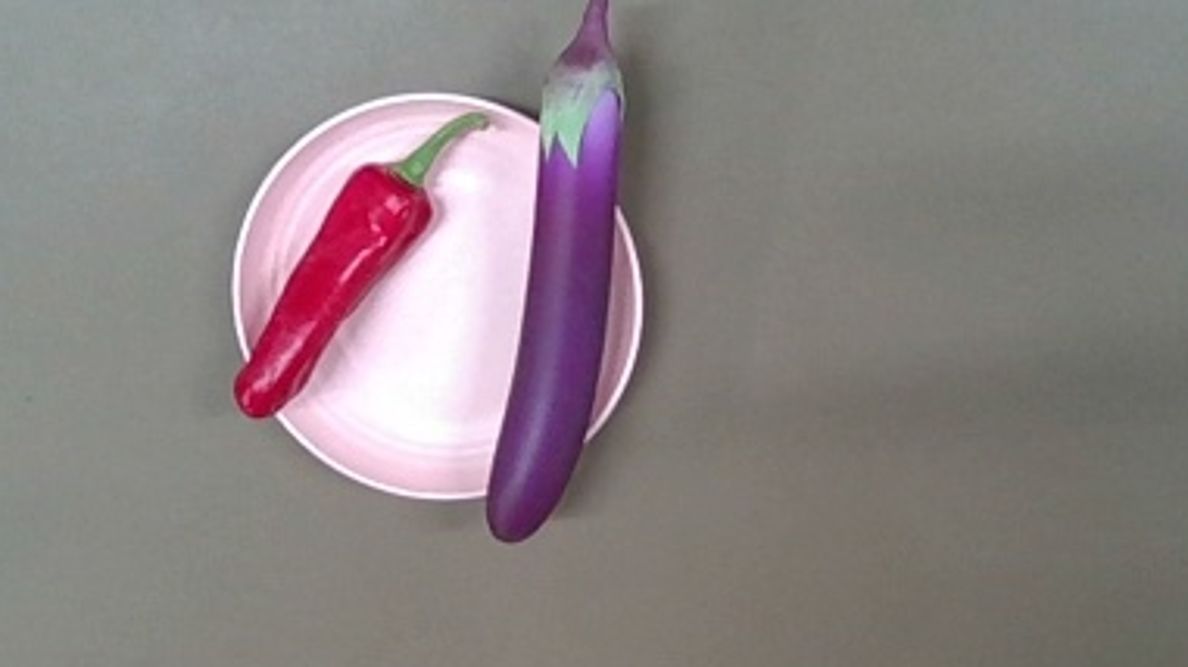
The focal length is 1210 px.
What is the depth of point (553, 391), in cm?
54.4
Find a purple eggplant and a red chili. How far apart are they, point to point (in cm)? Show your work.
Purple eggplant: pixel (556, 316), depth: about 53.6 cm
Red chili: pixel (338, 278), depth: about 56.8 cm
Gap across the image: about 10.5 cm
Depth gap = 56.8 - 53.6 = 3.2 cm
Distance = sqrt(gap across the image^2 + depth gap^2) = sqrt(10.5^2 + 3.2^2) = 11.0 cm
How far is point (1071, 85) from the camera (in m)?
0.57
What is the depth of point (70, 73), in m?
0.58
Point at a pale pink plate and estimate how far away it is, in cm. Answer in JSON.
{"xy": [425, 347], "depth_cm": 60.8}
